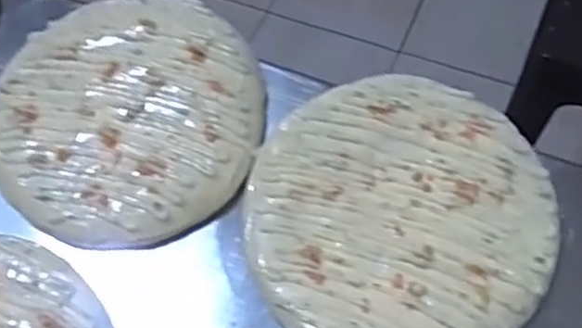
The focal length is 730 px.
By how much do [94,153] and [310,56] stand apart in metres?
0.880

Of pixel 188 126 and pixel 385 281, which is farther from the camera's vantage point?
pixel 188 126

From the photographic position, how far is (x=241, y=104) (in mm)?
522

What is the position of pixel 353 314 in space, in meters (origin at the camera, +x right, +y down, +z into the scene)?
(0.039, 0.093, 0.451)

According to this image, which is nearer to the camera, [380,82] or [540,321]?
[540,321]

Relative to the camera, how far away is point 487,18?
1419 millimetres

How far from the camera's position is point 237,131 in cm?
51.6

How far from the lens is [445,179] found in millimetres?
487

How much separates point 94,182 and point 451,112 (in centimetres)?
25.1

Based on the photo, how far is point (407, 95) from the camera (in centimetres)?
51.4

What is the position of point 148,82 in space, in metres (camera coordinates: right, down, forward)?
(-0.102, -0.058, 0.529)

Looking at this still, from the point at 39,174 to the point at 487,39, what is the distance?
1055 mm

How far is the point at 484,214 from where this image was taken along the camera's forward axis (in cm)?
47.3

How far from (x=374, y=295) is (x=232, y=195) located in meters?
0.122

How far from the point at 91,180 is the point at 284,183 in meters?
0.135

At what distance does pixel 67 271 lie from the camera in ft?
1.591

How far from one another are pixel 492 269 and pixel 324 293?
10.7 cm

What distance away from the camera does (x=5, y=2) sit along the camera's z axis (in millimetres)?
602

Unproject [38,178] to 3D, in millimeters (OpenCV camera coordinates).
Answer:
(-175, 10, 510)

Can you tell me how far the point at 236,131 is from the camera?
20.30 inches
